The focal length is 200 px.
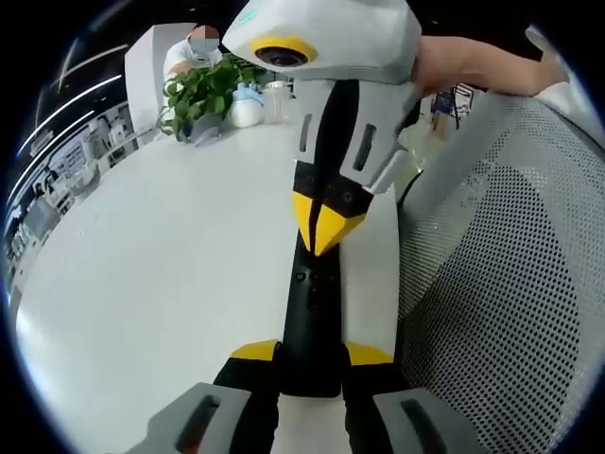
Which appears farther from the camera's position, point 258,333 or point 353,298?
point 353,298

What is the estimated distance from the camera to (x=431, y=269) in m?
0.15

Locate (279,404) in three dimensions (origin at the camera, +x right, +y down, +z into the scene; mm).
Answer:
(-22, 110, 98)

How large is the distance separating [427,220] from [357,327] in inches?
4.99

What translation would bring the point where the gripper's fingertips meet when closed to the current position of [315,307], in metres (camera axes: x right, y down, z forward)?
(0.005, -0.001, 0.013)

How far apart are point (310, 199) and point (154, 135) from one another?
3.345 feet

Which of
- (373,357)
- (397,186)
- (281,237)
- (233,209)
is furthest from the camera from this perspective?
(397,186)

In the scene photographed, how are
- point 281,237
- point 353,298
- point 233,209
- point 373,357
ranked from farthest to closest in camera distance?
point 233,209, point 281,237, point 353,298, point 373,357

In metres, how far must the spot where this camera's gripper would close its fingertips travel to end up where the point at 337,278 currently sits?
0.04

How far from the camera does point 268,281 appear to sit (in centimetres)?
16.6

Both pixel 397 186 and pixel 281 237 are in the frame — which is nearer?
pixel 281 237

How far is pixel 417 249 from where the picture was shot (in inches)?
7.04

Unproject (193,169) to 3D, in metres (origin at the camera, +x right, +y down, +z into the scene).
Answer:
(-0.235, -0.137, 0.327)

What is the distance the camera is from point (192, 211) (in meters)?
0.23

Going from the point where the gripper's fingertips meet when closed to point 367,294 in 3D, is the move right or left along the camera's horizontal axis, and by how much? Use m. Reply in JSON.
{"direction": "right", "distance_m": 0.048}

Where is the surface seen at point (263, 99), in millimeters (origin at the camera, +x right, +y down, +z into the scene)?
(-154, -440, 506)

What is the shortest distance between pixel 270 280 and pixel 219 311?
0.171ft

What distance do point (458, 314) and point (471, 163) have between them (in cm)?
13.4

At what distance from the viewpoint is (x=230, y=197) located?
25.3 centimetres

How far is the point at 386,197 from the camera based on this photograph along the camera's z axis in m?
0.25

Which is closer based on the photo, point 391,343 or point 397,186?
point 391,343

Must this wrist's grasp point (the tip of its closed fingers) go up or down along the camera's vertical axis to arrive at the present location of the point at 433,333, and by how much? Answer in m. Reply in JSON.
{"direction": "down", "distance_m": 0.023}

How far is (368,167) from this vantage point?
0.10 metres

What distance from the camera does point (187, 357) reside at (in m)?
0.11

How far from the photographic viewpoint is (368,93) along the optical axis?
0.08m

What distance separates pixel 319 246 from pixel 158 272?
0.572 feet

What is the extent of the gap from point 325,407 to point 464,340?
0.341 ft
